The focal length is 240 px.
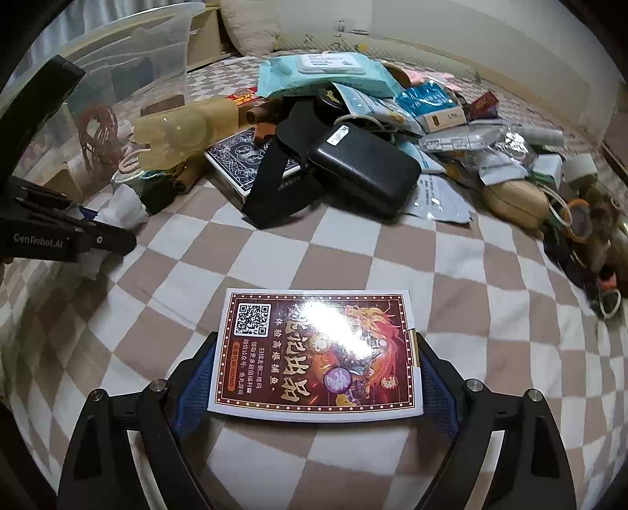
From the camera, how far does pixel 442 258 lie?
0.14 meters

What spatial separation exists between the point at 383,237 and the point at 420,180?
0.241 ft

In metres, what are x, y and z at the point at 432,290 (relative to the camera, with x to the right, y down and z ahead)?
(0.067, 0.012, 0.128)

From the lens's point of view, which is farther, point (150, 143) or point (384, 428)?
point (150, 143)

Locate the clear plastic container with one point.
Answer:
(130, 59)

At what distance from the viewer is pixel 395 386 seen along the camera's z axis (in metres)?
0.08

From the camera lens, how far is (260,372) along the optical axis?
0.291 feet

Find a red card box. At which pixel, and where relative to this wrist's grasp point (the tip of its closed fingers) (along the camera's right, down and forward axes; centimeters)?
[318,351], offset (0.0, -0.4, -3.6)

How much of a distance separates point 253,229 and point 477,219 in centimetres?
17.4

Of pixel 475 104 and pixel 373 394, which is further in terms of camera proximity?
pixel 475 104

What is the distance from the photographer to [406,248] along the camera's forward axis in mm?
146

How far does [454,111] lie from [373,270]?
20.8 centimetres

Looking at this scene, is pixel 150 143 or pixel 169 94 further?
pixel 169 94

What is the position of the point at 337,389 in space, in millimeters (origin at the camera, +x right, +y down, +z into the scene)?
(8, 46, 85)

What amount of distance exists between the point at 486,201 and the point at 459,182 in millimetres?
32

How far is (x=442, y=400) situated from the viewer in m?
0.07

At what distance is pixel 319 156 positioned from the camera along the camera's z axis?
0.15 metres

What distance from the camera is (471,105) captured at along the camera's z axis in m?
0.23

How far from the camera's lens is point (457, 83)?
22.11 inches
